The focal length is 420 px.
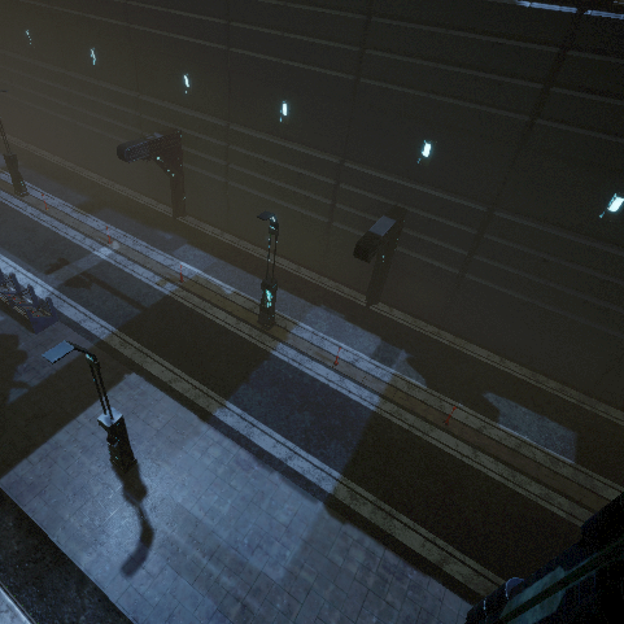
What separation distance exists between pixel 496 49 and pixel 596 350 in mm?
11205

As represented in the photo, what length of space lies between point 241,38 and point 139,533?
17.7 m

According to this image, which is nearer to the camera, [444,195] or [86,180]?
[444,195]

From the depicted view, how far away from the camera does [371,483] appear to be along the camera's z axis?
13368 mm

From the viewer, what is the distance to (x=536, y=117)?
43.0 feet

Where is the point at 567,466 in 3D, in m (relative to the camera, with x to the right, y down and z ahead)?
(8.40, 5.06, 14.92)

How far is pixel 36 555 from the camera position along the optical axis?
1100cm

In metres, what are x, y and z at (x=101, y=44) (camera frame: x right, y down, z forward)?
(-10.89, -13.85, 19.79)

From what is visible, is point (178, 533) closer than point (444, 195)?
Yes

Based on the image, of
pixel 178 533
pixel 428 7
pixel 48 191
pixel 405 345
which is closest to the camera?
pixel 178 533

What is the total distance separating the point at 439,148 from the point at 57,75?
22.3 metres

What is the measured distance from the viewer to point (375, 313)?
19.3m

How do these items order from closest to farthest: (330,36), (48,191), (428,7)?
(428,7) → (330,36) → (48,191)

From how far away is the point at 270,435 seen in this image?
14.0 metres

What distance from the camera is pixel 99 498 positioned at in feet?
38.3

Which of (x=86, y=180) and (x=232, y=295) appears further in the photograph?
(x=86, y=180)

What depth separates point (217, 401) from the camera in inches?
575

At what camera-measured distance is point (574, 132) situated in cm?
1274

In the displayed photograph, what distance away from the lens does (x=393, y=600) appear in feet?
36.8

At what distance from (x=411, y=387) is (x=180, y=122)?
1644 cm

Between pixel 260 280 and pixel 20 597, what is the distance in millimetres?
13752

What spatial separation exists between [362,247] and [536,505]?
960 cm

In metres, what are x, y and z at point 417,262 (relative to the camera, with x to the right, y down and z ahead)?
(4.33, -2.13, 17.71)
